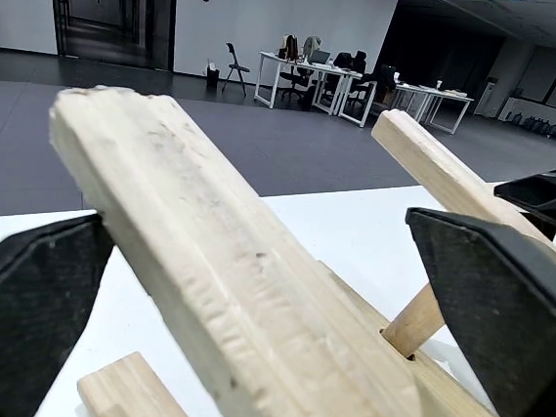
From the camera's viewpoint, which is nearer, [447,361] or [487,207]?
[487,207]

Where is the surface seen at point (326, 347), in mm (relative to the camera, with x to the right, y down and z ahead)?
(12, 35, 74)

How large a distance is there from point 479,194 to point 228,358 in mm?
153

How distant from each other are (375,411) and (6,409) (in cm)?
7.8

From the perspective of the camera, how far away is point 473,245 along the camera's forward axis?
7.2 centimetres

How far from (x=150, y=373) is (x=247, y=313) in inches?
6.28

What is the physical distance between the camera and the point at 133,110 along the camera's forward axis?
101 mm

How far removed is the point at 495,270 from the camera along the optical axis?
0.066 m

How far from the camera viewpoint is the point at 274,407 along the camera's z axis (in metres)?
0.062

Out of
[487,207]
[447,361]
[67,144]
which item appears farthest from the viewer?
[447,361]

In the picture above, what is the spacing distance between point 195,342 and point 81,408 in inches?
6.87

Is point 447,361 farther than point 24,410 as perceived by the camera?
Yes

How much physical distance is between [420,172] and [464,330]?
10.9 centimetres

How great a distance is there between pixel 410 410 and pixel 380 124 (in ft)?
0.502

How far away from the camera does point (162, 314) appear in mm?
79

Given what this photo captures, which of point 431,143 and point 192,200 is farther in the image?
point 431,143

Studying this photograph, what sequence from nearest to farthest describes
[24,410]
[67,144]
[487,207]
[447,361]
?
[24,410] < [67,144] < [487,207] < [447,361]

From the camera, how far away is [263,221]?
97 millimetres

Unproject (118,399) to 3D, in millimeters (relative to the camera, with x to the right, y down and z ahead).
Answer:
(-93, 112, 174)

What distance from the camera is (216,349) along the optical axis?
67 millimetres

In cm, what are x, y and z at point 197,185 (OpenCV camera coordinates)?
(-2.5, -0.7, 9.3)

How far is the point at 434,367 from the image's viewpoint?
0.236 m

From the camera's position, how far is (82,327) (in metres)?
0.084
